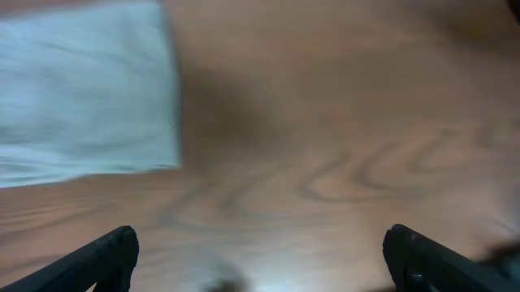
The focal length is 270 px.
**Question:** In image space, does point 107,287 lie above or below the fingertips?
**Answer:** below

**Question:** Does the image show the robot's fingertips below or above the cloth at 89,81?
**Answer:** below

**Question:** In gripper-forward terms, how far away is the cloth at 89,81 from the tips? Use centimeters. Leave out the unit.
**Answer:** 31.4

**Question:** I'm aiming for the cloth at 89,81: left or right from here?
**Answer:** left

